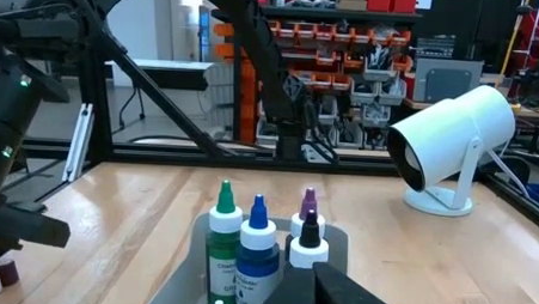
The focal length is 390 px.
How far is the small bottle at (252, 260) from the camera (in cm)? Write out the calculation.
True span ≈ 3.2 cm
Edge pixels: (236, 259), (278, 262)
Apparent span = √((278 − 236)² + (262 − 259)²) = 42 px
Depth = focal length × true span ÷ apparent span = 390 × 3.2 ÷ 42 = 29.7 cm
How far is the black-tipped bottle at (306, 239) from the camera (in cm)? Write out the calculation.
True span ≈ 2.2 cm
Edge pixels: (293, 239), (324, 239)
Apparent span = 324 − 293 = 31 px
Depth = focal length × true span ÷ apparent span = 390 × 2.2 ÷ 31 = 27.7 cm
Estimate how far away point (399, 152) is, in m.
0.601
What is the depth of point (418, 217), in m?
0.563
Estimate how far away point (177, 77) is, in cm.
271.4
